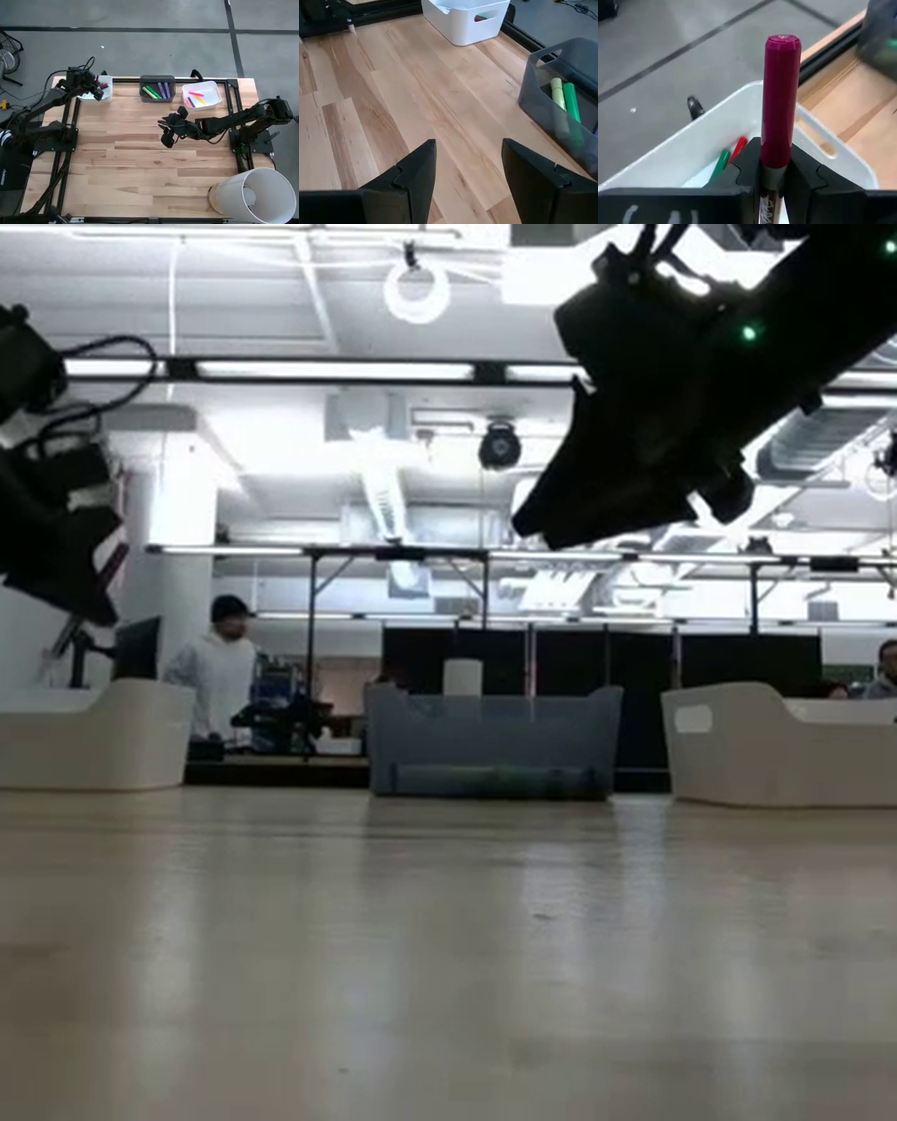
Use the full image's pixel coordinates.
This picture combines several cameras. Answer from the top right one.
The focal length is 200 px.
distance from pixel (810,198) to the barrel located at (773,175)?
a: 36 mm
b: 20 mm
b
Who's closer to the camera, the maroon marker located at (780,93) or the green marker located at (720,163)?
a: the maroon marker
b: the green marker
a
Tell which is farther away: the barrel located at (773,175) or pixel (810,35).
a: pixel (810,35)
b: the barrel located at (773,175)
a
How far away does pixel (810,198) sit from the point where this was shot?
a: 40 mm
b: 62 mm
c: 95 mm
b
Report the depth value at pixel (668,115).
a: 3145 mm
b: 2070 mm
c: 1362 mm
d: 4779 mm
c
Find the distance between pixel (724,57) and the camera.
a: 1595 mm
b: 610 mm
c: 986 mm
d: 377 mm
a
